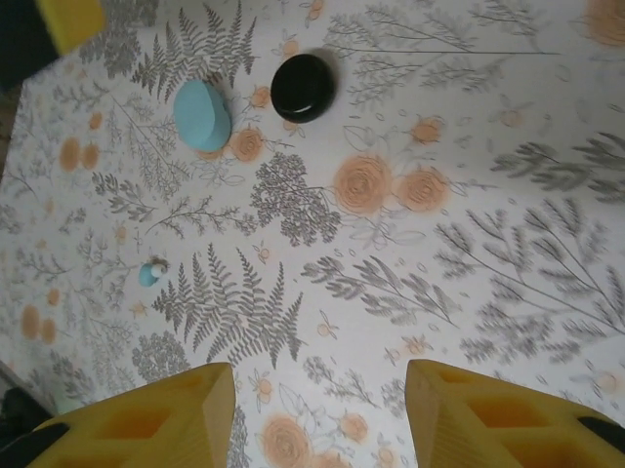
the depth at the spot at pixel (x=342, y=371), in meters? Tell me briefly.
I'd say 0.26 metres.
From this vantage point, how far off is the spot at pixel (x=28, y=299), in meters? Tell me briefly.
Depth: 0.45 metres.
What's the straight distance from the spot at pixel (x=517, y=30) over to the spot at pixel (x=64, y=206), in meters? Tell me briefly.
About 0.46 metres.
What's the distance to the spot at pixel (x=493, y=97) from the camera position, in meters? Tell me briefly.
It's about 0.23 metres away.
How far does the camera sit from the spot at pixel (x=517, y=30), in meters? Tell me briefly.
It's roughly 0.22 metres from the lens.
Where along the depth axis is the spot at pixel (x=64, y=206), counting from the camera, in meters? Tell me briefly.
Approximately 0.43 metres.
